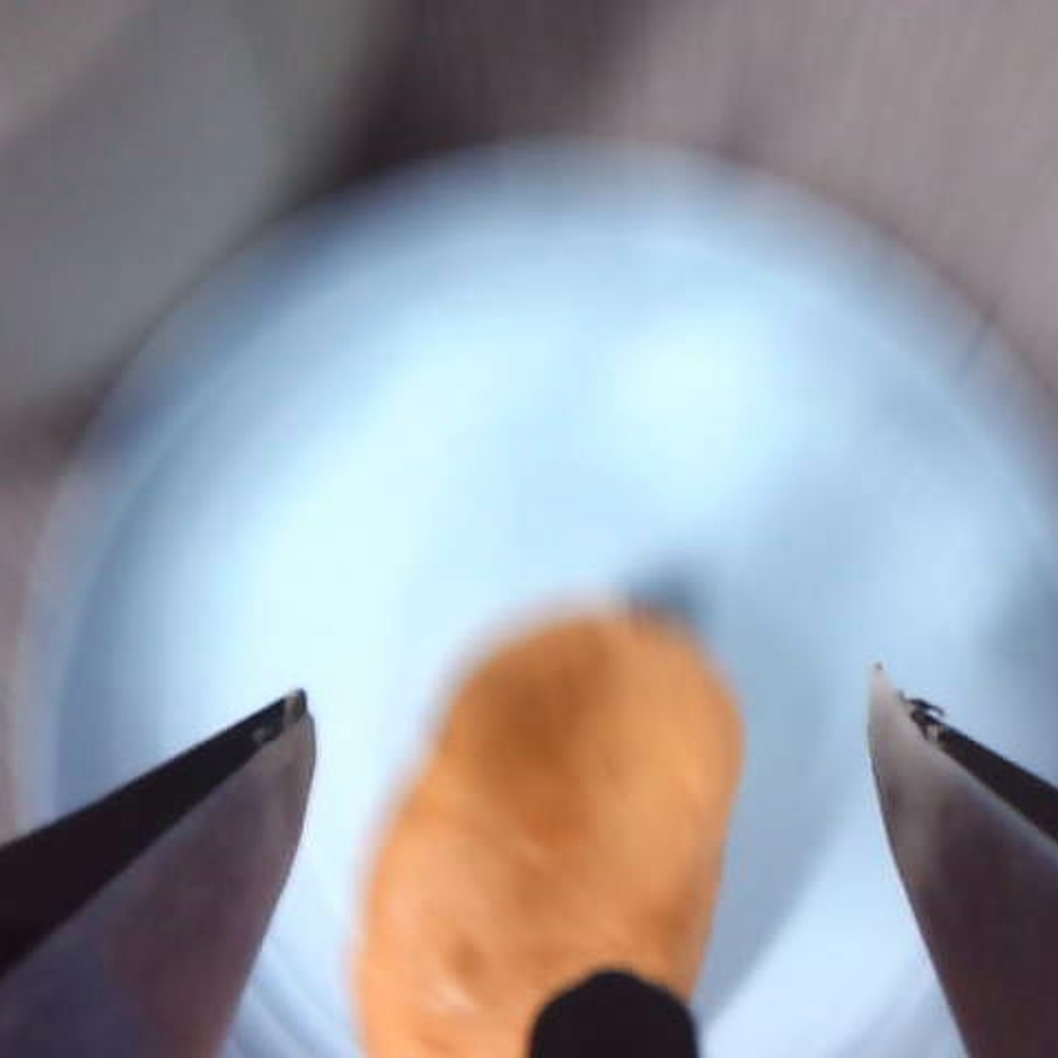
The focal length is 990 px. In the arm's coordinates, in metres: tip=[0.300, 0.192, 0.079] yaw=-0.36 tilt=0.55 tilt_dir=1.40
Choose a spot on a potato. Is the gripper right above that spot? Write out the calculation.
Potato: pixel (558, 838)
Where the gripper would land: (609, 715)
Gap right in the image ≈ -0.008 m
Gap up in the image ≈ -0.018 m
Image right, in the arm's axes = (cos(yaw), sin(yaw)) = (cos(-0.36), sin(-0.36)) = (0.936, -0.352)
Image up, in the arm's axes = (-sin(yaw), cos(yaw)) = (0.352, 0.936)
Move = gap right * image right + gap up * image up = -0.008 * (0.936, -0.352) + (-0.018) * (0.352, 0.936) = (-0.014, -0.014) m
Goal = tip + move = (0.300, 0.192) + (-0.014, -0.014) = (0.286, 0.178) m
Length of the move = sqrt((-0.014)^2 + (-0.014)^2) = 0.01980 m
Lined up (within 0.02 m)? 0.01980 < 0.02, so yes
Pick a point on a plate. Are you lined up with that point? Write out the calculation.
Plate: pixel (600, 419)
Where the gripper would land: (609, 715)
Gap right in the image ≈ -0.007 m
Gap up in the image ≈ 0.061 m
Image right, in the arm's axes = (cos(yaw), sin(yaw)) = (cos(-0.36), sin(-0.36)) = (0.936, -0.352)
Image up, in the arm's axes = (-sin(yaw), cos(yaw)) = (0.352, 0.936)
Move = gap right * image right + gap up * image up = -0.007 * (0.936, -0.352) + 0.061 * (0.352, 0.936) = (0.015, 0.060) m
Goal = tip + move = (0.300, 0.192) + (0.015, 0.060) = (0.315, 0.252) m
Length of the move = sqrt(0.015^2 + 0.060^2) = 0.062 m
Lined up (within 0.02 m)? 0.062 >= 0.02, so no
